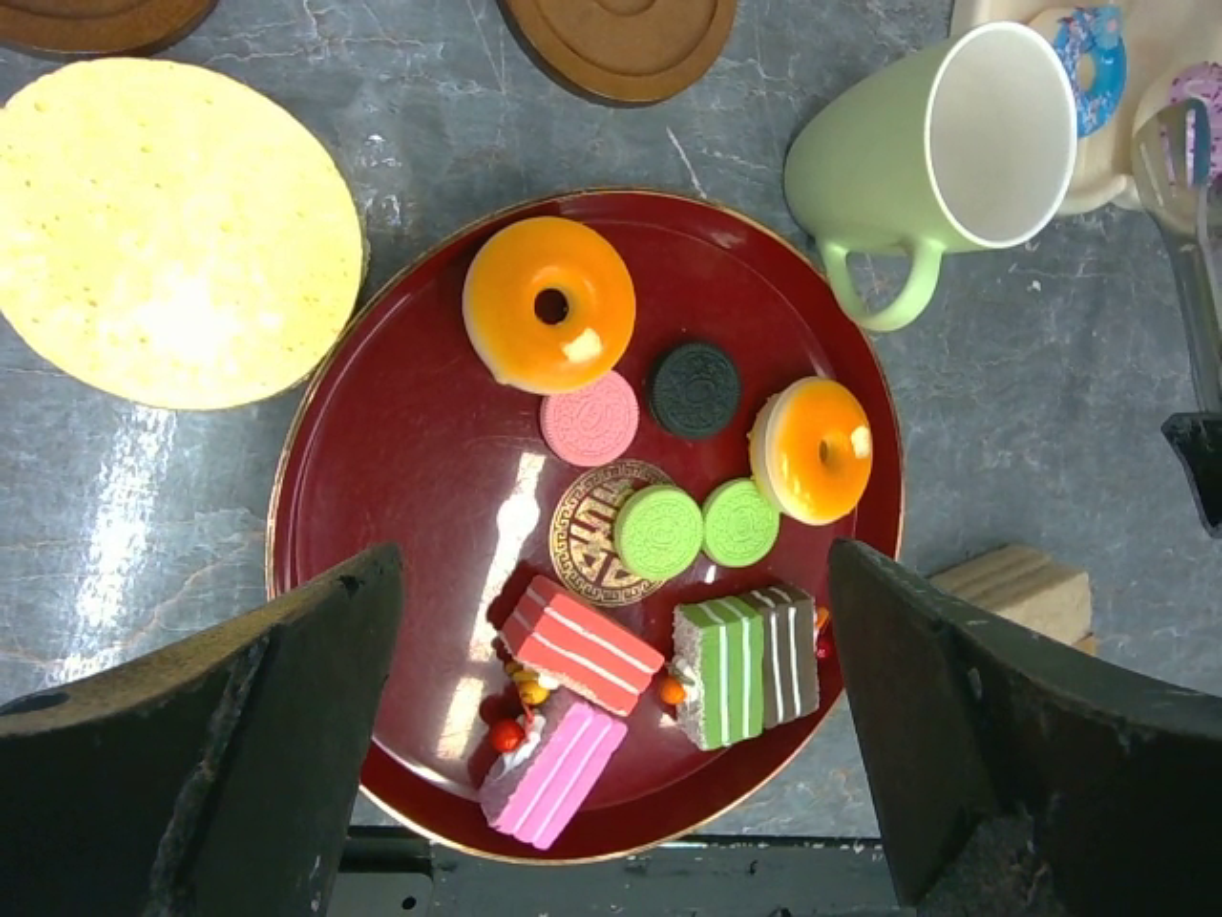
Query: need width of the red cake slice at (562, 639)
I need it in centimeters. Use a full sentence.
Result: The width across the red cake slice at (562, 639) works out to 3.4 centimeters.
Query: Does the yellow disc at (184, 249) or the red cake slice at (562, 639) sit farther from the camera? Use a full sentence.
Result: In terms of distance to the camera, between the yellow disc at (184, 249) and the red cake slice at (562, 639) the larger belongs to the red cake slice.
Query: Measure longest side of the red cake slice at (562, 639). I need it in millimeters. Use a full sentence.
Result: Tip to tip, the red cake slice at (562, 639) measures about 69 millimeters.
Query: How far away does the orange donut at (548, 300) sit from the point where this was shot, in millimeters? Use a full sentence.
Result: The camera sees the orange donut at (548, 300) at a depth of 295 millimeters.
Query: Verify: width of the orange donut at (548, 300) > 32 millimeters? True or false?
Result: True
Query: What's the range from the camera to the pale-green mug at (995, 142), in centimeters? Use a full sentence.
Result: The pale-green mug at (995, 142) is at a depth of 31.6 centimeters.
